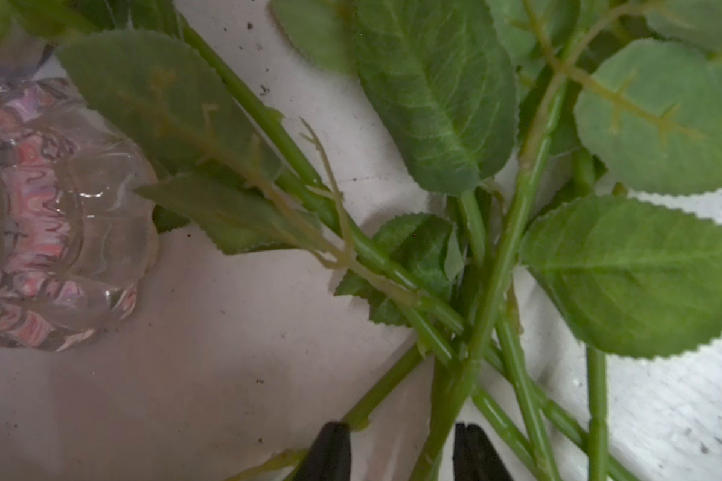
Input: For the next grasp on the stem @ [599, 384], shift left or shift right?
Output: Right.
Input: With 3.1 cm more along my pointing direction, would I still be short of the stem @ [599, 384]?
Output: No.
